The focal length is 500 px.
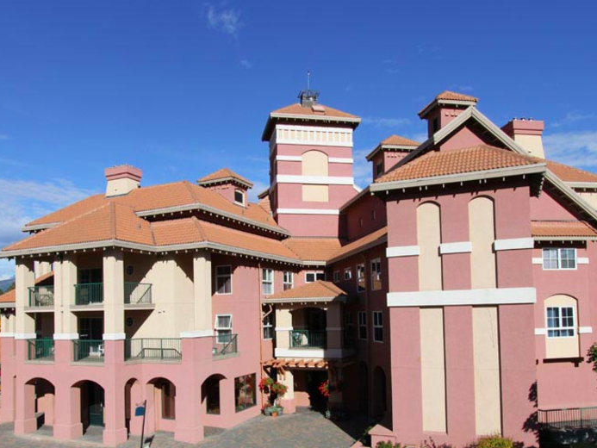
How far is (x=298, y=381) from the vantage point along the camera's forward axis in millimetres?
27454

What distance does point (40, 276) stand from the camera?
28.3m

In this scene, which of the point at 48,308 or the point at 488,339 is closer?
the point at 488,339

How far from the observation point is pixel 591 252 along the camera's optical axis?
21711 millimetres

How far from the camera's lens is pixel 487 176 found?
16.0 m

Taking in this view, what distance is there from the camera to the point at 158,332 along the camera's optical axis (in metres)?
23.0

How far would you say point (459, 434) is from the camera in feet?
52.1

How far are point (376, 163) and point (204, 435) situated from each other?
1841cm

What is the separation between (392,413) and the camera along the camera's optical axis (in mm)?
17120

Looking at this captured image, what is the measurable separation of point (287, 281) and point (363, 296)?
624 centimetres

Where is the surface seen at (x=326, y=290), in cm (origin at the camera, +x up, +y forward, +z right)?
(-352, 2615, 145)

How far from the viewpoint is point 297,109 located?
33.7m

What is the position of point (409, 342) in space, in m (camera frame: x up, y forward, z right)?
(-4.05, 17.00, 3.80)

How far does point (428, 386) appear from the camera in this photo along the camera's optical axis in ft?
54.6

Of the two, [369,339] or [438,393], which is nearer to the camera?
[438,393]

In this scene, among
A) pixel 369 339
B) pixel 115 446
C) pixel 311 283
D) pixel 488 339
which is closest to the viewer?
pixel 488 339

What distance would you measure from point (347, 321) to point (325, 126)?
1335cm

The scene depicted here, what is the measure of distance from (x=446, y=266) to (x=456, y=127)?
5788mm

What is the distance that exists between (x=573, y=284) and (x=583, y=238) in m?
2.03

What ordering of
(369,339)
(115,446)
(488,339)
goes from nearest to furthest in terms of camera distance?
1. (488,339)
2. (115,446)
3. (369,339)

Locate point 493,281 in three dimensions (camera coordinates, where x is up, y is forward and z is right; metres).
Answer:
(-1.85, 16.10, 6.30)

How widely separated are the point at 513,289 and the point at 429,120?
39.5 feet

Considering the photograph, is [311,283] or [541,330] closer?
[541,330]
